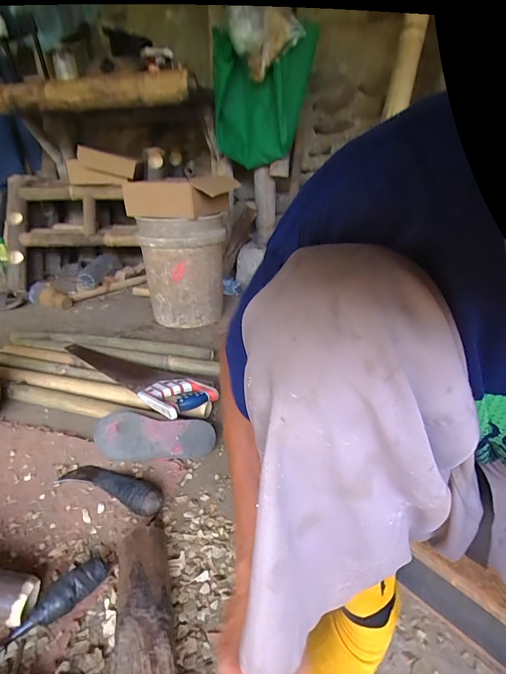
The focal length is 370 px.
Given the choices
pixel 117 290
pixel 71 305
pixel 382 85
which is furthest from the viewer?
pixel 117 290

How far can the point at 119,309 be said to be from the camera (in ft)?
4.68

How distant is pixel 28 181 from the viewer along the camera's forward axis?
1654 millimetres

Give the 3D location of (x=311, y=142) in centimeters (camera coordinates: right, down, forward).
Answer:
(21.8, -72.4, 135.5)

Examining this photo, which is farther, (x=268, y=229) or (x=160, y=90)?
(x=268, y=229)

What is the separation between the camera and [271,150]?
4.133 feet

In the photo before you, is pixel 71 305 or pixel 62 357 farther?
pixel 71 305

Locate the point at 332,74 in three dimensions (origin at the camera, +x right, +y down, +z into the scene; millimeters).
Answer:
(271, -902, 1251)

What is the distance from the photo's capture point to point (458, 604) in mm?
424

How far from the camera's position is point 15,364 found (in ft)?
3.25

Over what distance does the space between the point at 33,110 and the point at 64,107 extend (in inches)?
9.70

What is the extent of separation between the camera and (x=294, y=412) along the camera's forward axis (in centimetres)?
16.7

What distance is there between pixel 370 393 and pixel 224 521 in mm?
512

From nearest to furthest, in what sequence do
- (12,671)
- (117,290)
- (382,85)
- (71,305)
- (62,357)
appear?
(12,671), (62,357), (382,85), (71,305), (117,290)

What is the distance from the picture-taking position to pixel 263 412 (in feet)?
0.59

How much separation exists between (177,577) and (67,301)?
3.964 feet

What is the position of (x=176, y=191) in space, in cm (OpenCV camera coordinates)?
(-26.7, -50.8, 127.1)

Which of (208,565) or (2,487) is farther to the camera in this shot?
(2,487)

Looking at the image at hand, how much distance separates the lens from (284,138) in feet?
3.92

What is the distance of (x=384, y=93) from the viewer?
4.126 feet

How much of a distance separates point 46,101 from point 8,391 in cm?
135.0

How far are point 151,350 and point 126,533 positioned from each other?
55.0 cm

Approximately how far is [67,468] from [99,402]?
0.17 m
